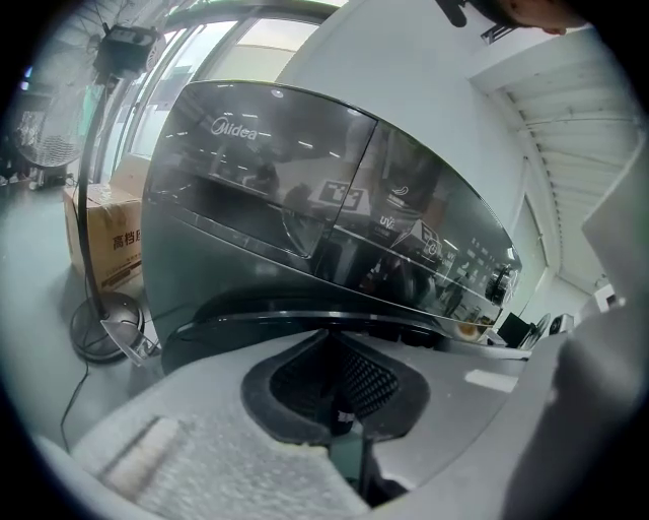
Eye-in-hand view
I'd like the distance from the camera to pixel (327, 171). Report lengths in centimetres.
9.7 cm

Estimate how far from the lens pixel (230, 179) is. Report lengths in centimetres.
9.5 cm

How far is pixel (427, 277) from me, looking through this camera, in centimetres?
12.4 cm

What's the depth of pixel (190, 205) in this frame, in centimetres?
9.9 cm

